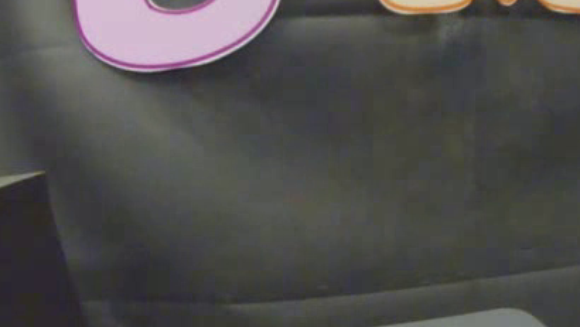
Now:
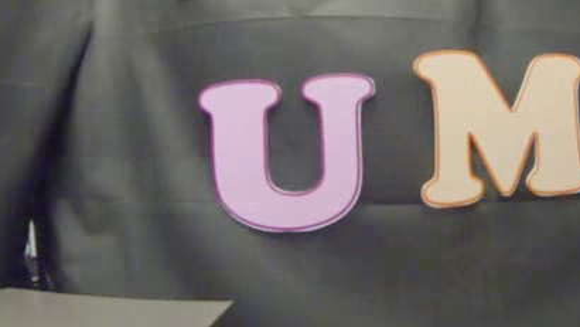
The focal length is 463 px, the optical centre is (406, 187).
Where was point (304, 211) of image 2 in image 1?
[198, 35]
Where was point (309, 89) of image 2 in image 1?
out of view
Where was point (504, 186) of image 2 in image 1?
out of view
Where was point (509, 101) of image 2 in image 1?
out of view
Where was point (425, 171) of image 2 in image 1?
out of view
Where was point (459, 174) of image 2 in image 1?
out of view
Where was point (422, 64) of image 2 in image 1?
out of view
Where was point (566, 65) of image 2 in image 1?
out of view
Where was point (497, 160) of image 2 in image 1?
out of view
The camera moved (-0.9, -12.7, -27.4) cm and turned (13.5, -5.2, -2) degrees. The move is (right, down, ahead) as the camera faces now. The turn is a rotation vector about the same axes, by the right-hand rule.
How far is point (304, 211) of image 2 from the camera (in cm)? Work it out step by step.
Same point in image 1: (198, 35)
Lens distortion: too large to triangulate
Depth: about 76.4 cm
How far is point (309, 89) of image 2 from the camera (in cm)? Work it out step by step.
Same point in image 1: out of view, so can't triangulate
Depth: about 75.8 cm
